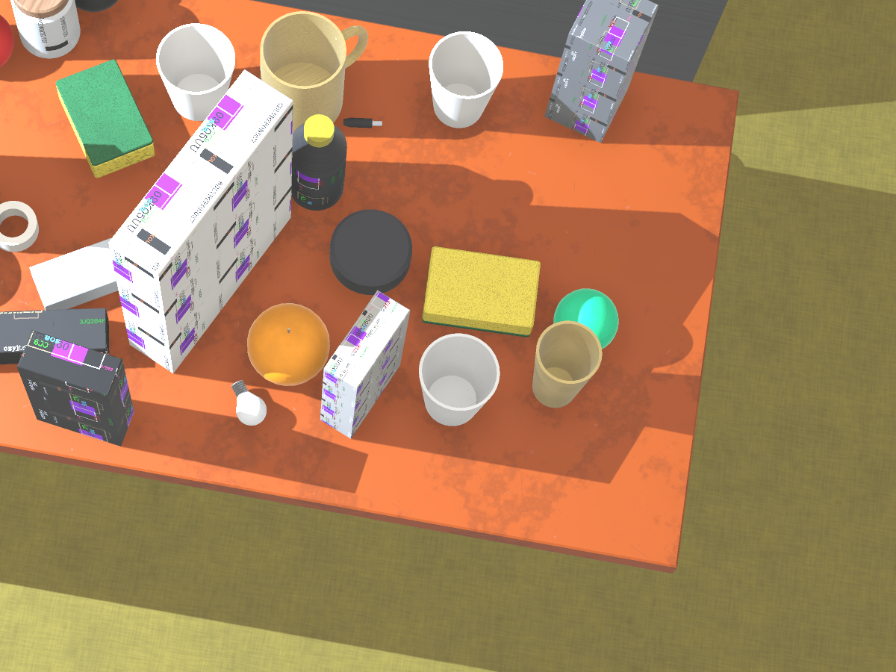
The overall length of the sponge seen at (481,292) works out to 0.11m.
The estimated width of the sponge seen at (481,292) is 0.08m.
